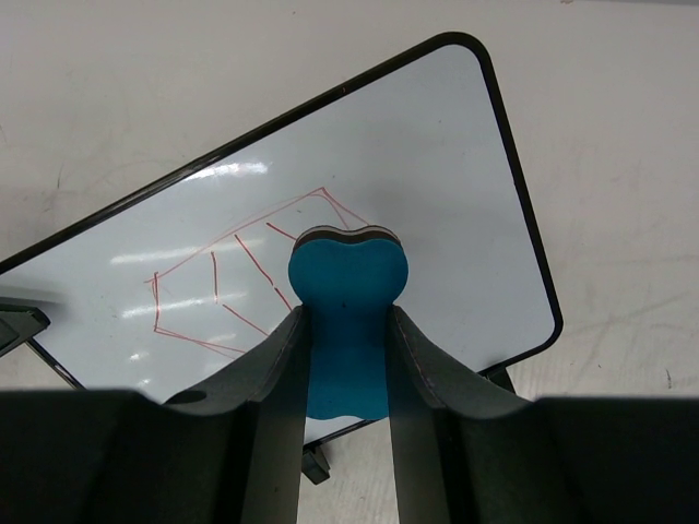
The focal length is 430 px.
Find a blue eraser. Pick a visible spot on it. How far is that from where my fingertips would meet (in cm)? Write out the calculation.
Where the fingertips would meet: at (346, 318), depth ≈ 14.9 cm
Blue eraser: at (347, 273), depth ≈ 14.1 cm
Ahead = object depth - fingertip depth = 14.1 - 14.9 = -0.8 cm
Right of the fingertips ≈ 0.0 cm
Down from the fingertips ≈ -1.6 cm
Distance = sqrt(ahead^2 + right^2 + down^2) = sqrt((-0.8)^2 + 0.0^2 + (-1.6)^2) = 1.8 cm
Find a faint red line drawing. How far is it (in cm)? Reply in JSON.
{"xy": [241, 284], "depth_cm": 25.2}
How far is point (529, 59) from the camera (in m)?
0.36
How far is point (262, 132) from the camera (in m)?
0.21
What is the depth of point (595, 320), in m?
0.32
